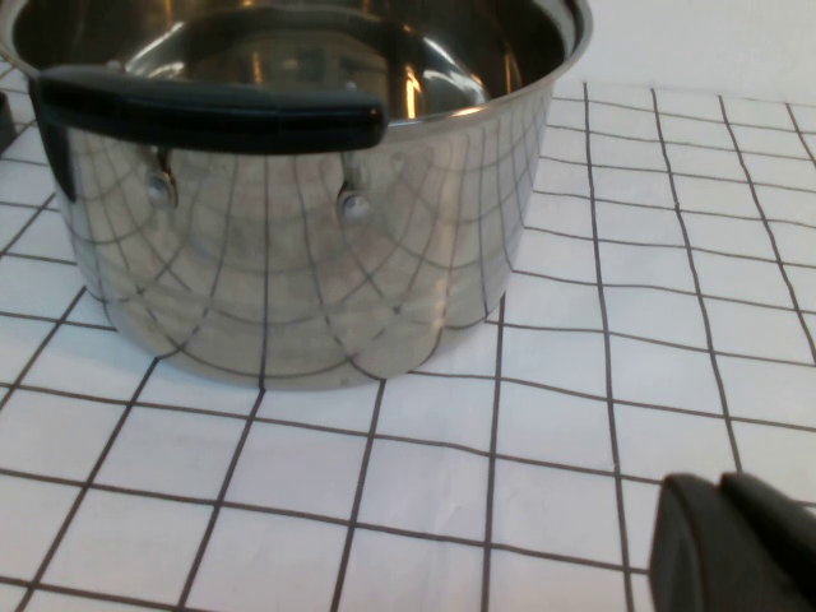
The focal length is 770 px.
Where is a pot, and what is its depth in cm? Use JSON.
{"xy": [296, 179], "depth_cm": 23.7}
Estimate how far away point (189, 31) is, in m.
0.38
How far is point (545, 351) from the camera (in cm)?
34.2
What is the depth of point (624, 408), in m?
0.32
